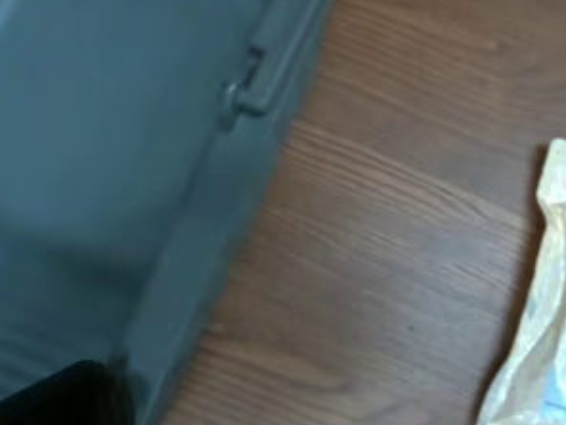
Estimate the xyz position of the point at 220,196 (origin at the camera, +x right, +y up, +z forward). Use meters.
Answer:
(-0.018, 0.005, 0.197)

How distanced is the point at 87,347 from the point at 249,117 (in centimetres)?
29.7

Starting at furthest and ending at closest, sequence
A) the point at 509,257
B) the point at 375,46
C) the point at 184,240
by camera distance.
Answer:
the point at 375,46
the point at 509,257
the point at 184,240

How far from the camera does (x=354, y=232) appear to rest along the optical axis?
0.47 meters

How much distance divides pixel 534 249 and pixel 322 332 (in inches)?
6.70

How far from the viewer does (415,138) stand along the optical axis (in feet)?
1.53

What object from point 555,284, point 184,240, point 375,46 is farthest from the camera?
point 375,46

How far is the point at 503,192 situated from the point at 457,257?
0.202 ft

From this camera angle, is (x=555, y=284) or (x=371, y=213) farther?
(x=371, y=213)

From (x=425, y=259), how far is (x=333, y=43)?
0.18 m

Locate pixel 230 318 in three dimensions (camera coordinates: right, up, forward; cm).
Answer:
(-3.5, -7.6, 46.8)

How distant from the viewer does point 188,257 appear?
0.635 feet

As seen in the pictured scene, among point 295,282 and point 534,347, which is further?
point 295,282

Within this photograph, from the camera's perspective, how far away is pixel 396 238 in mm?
460

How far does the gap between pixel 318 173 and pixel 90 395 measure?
38.2 cm

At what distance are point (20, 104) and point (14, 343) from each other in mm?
161

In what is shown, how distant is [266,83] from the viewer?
19.1cm

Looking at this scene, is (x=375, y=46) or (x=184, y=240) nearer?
(x=184, y=240)

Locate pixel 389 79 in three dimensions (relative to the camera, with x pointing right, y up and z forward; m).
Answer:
(0.082, 0.104, 0.475)

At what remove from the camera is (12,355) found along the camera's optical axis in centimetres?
45.1

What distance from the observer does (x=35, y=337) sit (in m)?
0.45

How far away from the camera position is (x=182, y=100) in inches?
17.98

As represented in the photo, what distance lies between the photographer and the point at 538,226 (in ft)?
1.47
